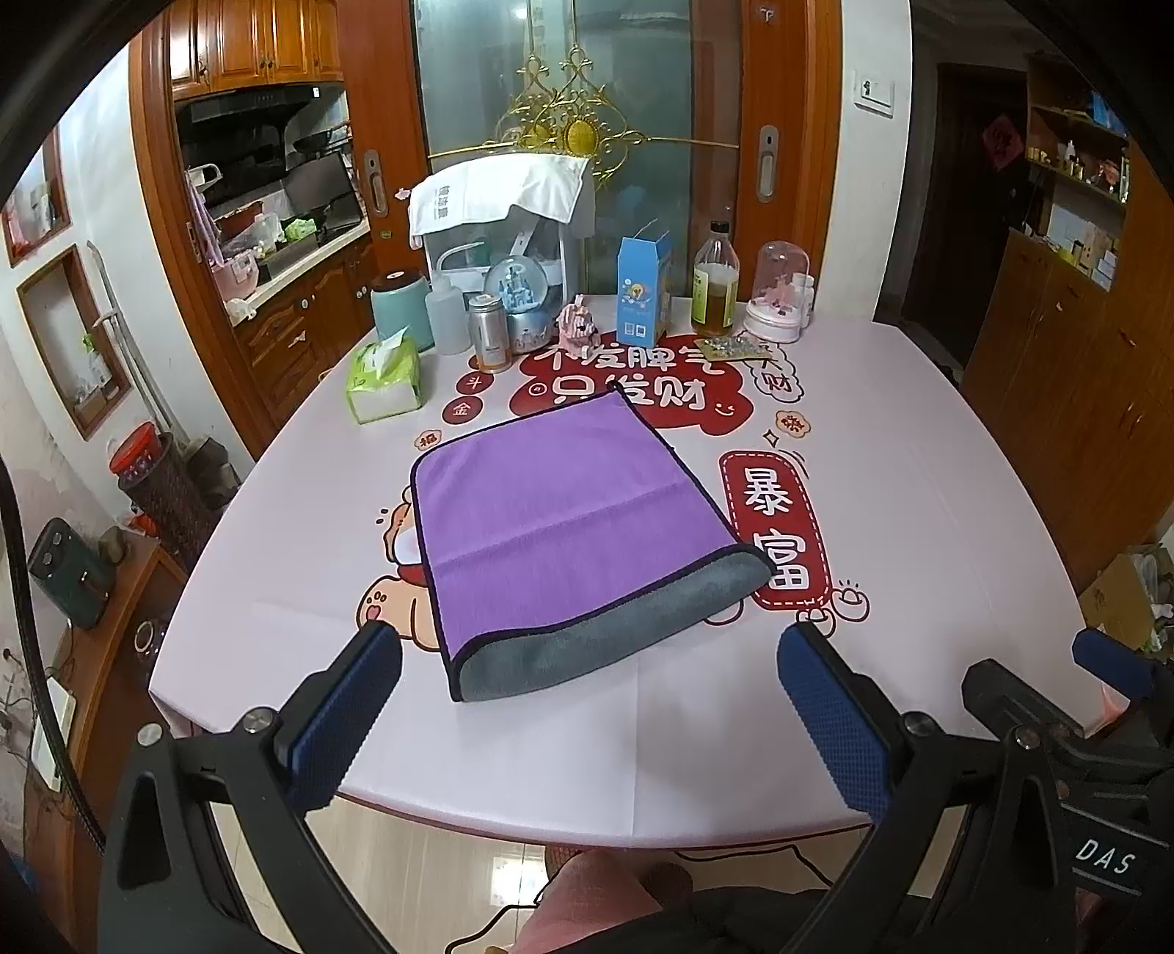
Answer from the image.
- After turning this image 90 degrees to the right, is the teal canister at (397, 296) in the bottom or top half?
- top
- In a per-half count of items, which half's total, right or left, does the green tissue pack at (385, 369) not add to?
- right
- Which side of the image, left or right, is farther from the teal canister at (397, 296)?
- right
